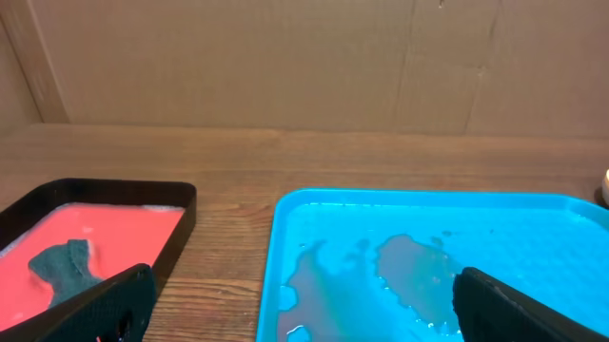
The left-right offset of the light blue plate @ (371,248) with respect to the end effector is 2.8 in right.
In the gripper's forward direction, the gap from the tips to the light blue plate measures 7.6 in.
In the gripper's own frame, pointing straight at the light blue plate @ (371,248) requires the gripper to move down.
